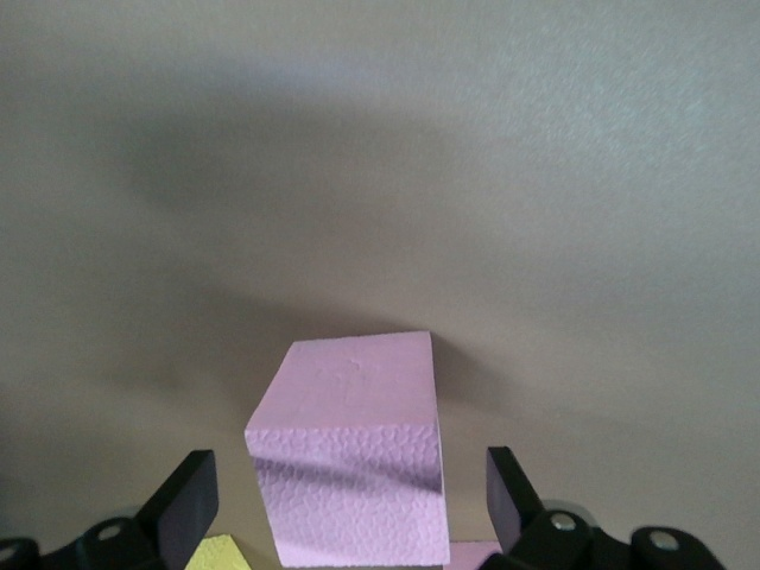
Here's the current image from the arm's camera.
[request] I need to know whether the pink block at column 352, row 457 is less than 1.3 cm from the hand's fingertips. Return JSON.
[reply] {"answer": false}
